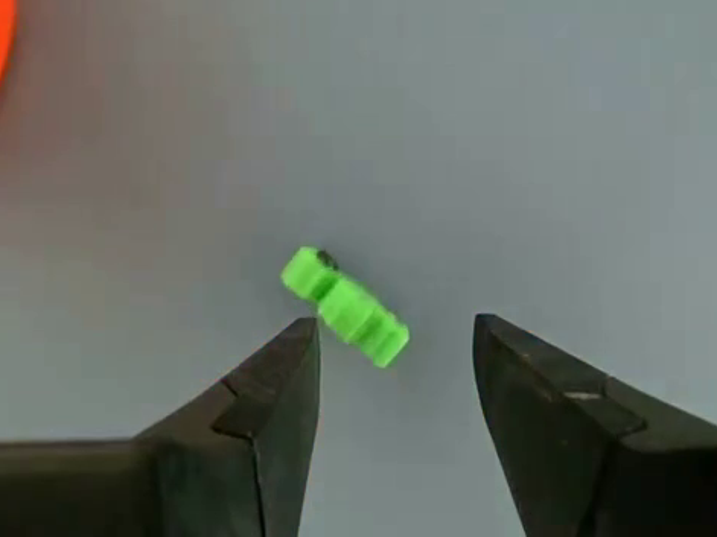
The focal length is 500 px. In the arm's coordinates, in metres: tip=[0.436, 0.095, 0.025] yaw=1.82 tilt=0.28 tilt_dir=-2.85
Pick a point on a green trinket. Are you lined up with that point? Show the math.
Green trinket: at (344, 308)
Going straight down, the gripper lands at: (389, 333)
Error right in the image ≈ -0.011 m
Error up in the image ≈ 0.006 m
Image right, in the arm's axes = (cos(yaw), sin(yaw)) = (cos(1.82), sin(1.82)) = (-0.247, 0.969)
Image up, in the arm's axes = (-sin(yaw), cos(yaw)) = (-0.969, -0.247)
Move = error right * image right + error up * image up = -0.011 * (-0.247, 0.969) + 0.006 * (-0.969, -0.247) = (-0.003, -0.012) m
Goal = tip + move = (0.436, 0.095) + (-0.003, -0.012) = (0.433, 0.083) m
Distance to move = sqrt((-0.003)^2 + (-0.012)^2) = 0.012 m
Lined up (within 0.02 m)? 0.012 < 0.02, so yes
